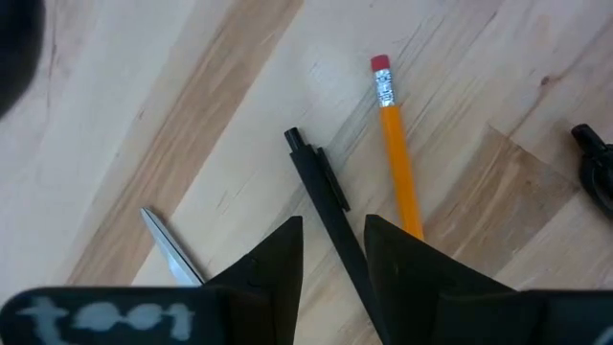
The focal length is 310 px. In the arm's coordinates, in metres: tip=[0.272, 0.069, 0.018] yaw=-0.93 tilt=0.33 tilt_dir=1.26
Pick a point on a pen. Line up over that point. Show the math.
Pen: at (326, 195)
Spot straight below the gripper: (343, 217)
Gap right in the picture ~ -0.007 m
Gap up in the picture ~ 0.009 m
Picture right, in the arm's axes = (cos(yaw), sin(yaw)) = (cos(-0.93), sin(-0.93)) = (0.598, -0.802)
Picture up, in the arm's axes = (-sin(yaw), cos(yaw)) = (0.802, 0.598)
Move = gap right * picture right + gap up * picture up = -0.007 * (0.598, -0.802) + 0.009 * (0.802, 0.598) = (0.003, 0.011) m
Target = tip + move = (0.272, 0.069) + (0.003, 0.011) = (0.275, 0.080) m
Distance to move = sqrt(0.003**2 + 0.011**2) = 0.011 m
Lined up to begin with (within 0.02 m)? 0.011 < 0.02, so yes
